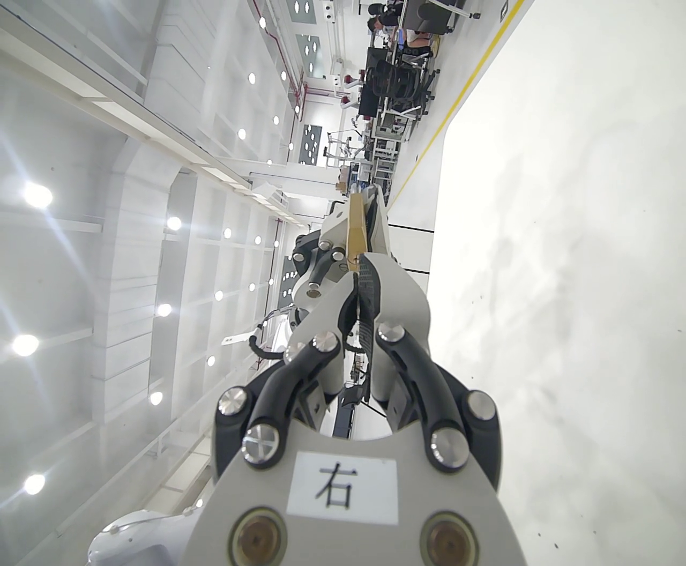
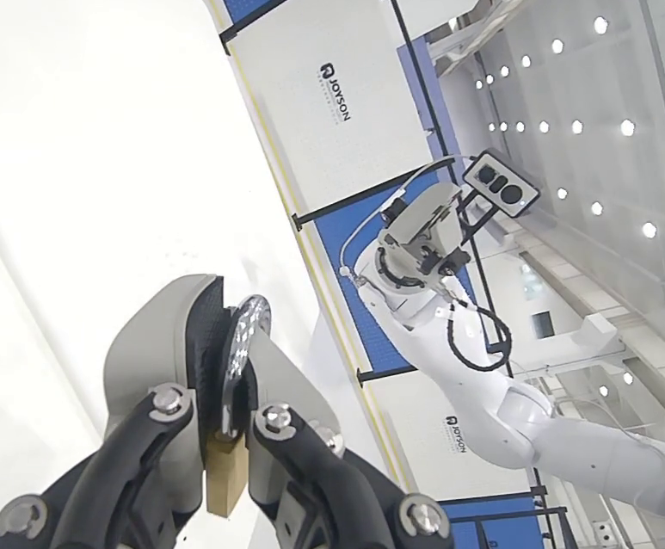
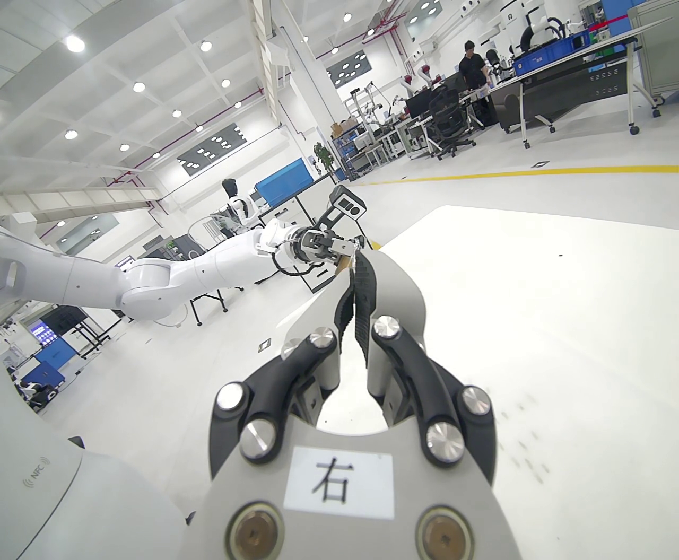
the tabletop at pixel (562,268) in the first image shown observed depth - 0.19 meters
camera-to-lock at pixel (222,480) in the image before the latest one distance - 0.11 meters
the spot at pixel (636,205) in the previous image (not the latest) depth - 5.37 meters
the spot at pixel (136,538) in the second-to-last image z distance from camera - 0.07 meters
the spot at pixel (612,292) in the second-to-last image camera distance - 5.95 meters
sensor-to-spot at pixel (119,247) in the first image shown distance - 2.85 meters
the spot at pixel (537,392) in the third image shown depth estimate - 0.23 meters
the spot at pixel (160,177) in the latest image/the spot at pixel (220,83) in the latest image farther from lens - the spot at pixel (160,177) in the latest image
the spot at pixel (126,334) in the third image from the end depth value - 3.07 meters
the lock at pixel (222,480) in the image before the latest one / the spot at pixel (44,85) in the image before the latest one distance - 0.31 meters
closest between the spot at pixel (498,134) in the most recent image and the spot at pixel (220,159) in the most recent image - the spot at pixel (498,134) in the most recent image
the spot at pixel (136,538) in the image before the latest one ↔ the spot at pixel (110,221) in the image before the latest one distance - 0.28 meters
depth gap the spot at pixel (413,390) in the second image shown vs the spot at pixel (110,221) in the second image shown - 3.71 meters
